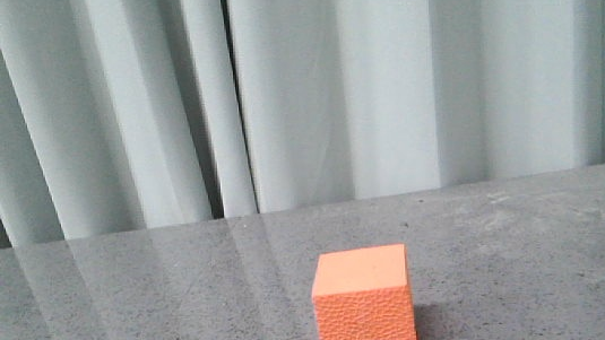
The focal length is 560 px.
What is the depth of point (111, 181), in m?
0.731
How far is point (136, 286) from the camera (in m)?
0.544
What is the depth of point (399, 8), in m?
0.605
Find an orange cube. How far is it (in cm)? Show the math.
Pixel: (360, 291)
Edge pixels: (317, 317), (412, 305)
Apparent size = √((412 − 317)² + (317 − 305)²) = 96 px
Physical size ≈ 5.8 cm
Depth = focal length × physical size / apparent size = 560 × 5.8 / 96 = 33.8 cm
